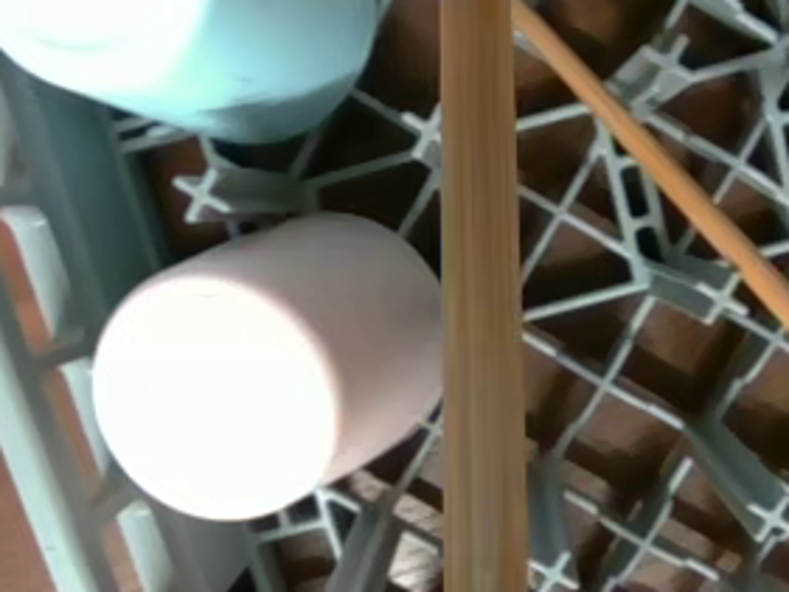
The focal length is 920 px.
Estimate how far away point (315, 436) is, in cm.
19.4
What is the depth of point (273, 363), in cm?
19.1
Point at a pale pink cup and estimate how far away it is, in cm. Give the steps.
Location: (270, 346)
Opposite edges: (216, 252), (331, 480)
Apparent size = √((331 − 216)² + (480 − 252)²) = 255 px
Physical size ≈ 5.5 cm
Depth = focal length × physical size / apparent size = 920 × 5.5 / 255 = 19.8 cm
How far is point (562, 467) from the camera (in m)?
0.30
